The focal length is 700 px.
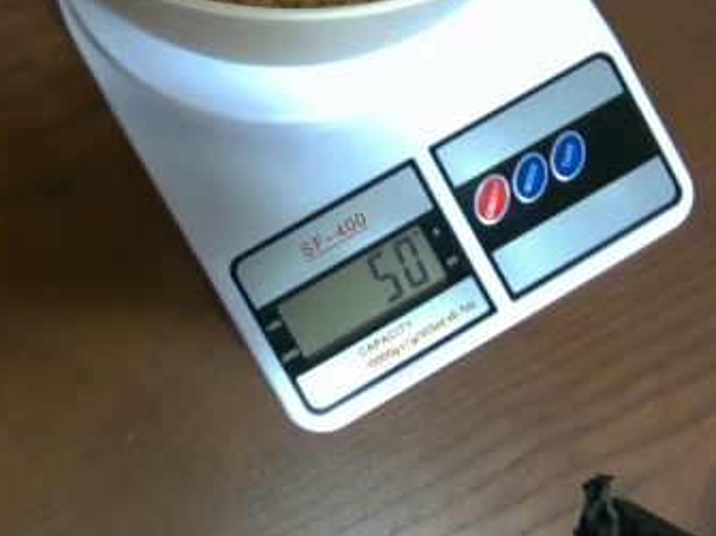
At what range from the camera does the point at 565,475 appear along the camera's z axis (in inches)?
9.35

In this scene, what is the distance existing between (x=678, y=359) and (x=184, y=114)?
0.182 m

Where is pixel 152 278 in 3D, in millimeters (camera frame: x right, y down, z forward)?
(-69, 4, 226)

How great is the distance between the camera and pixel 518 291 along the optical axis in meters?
0.228

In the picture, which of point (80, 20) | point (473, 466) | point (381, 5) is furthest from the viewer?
point (473, 466)

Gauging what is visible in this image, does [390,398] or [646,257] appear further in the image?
[646,257]

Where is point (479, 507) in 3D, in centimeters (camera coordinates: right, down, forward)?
(3.9, 7.8, 23.1)

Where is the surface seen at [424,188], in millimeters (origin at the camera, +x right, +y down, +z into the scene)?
(20, -24, 222)

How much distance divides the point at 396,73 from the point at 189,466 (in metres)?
0.139

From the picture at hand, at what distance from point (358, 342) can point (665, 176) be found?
0.113 metres

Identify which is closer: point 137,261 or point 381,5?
point 381,5

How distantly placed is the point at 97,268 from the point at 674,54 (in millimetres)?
215

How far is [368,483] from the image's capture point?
227 millimetres

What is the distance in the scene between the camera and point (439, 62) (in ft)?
0.739

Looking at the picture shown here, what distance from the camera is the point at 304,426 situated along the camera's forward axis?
0.211 meters

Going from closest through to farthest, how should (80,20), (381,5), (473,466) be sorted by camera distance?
(381,5) < (80,20) < (473,466)

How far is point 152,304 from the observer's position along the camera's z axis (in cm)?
22.4

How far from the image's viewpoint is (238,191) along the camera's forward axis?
0.692 ft

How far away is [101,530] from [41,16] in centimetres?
17.7

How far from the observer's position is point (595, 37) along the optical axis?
236 mm

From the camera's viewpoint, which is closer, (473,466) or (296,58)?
(296,58)

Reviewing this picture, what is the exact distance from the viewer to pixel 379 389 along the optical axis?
21.7 cm
